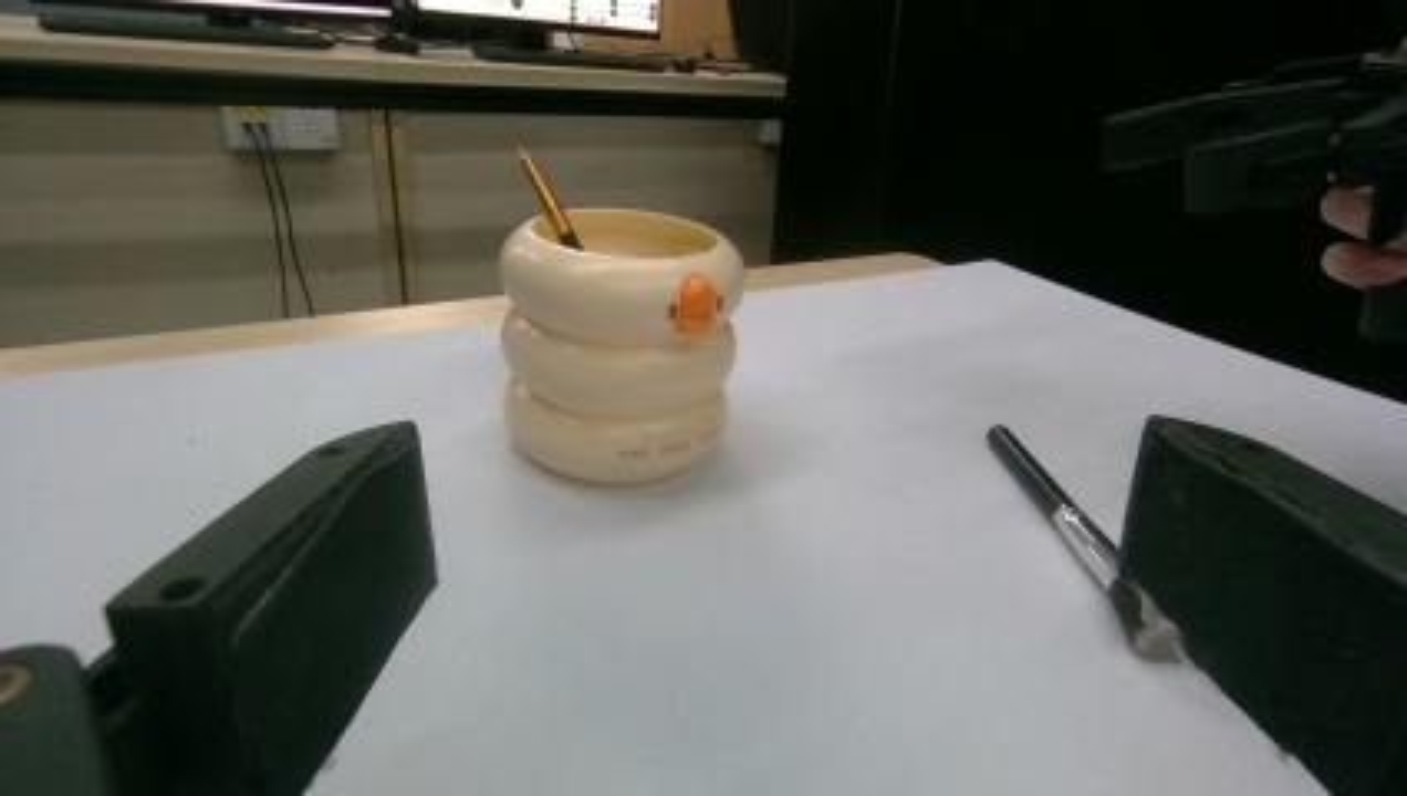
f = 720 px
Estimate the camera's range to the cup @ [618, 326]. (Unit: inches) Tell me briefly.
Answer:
The estimated depth of the cup @ [618, 326] from the camera is 10.6 in.
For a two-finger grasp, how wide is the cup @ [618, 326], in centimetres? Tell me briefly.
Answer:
To fit around the cup @ [618, 326], the fingers should spread 9.6 cm.
